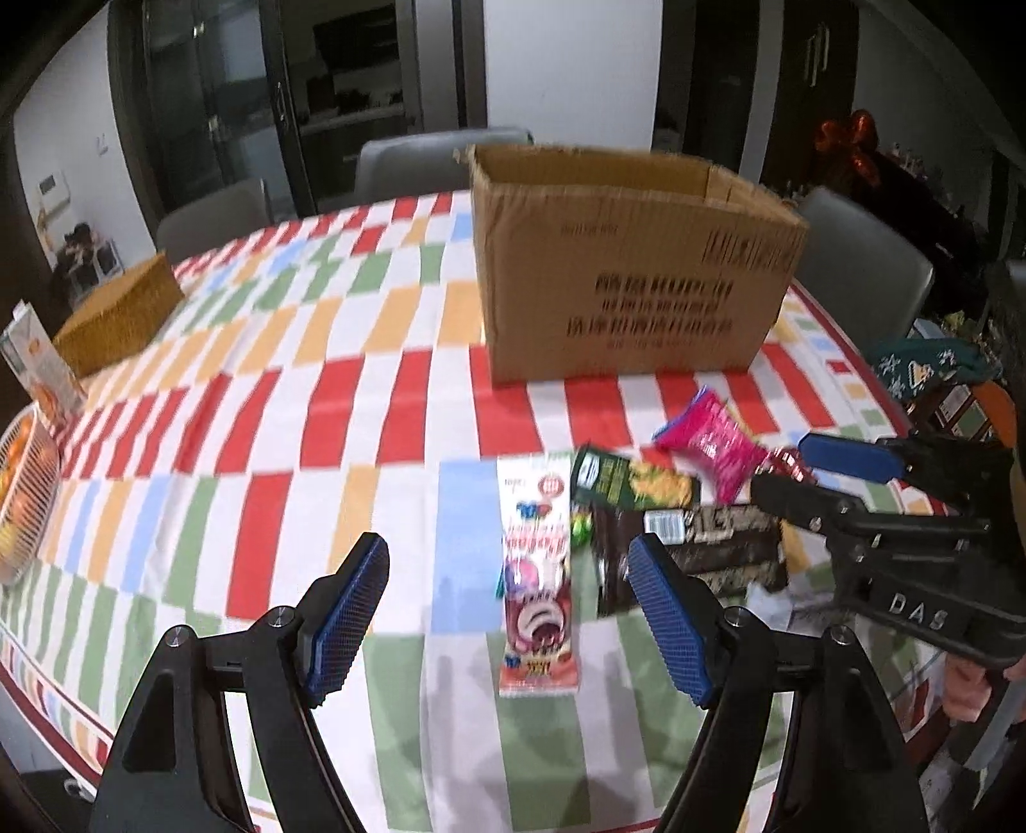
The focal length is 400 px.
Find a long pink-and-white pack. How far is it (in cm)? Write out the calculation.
Location: (537, 577)
Endpoints: (501, 575), (570, 572)
Size in pixels = √((570 − 501)² + (575 − 572)²) = 69 px
Real size ≈ 3.4 cm
Distance from the camera = focal length × real size ÷ size in pixels = 400 × 3.4 ÷ 69 = 19.7 cm
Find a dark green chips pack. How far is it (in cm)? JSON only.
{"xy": [632, 484], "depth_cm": 23.1}
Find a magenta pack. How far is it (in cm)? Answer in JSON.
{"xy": [712, 449], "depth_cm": 22.5}
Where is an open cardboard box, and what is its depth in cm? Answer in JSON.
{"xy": [629, 270], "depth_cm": 21.9}
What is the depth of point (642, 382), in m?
0.30
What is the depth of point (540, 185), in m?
0.29
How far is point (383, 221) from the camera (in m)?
0.54
